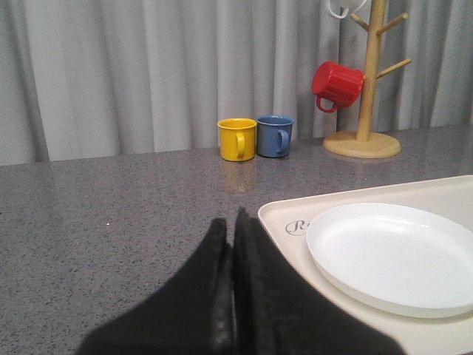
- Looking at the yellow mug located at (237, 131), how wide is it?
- approximately 6.7 centimetres
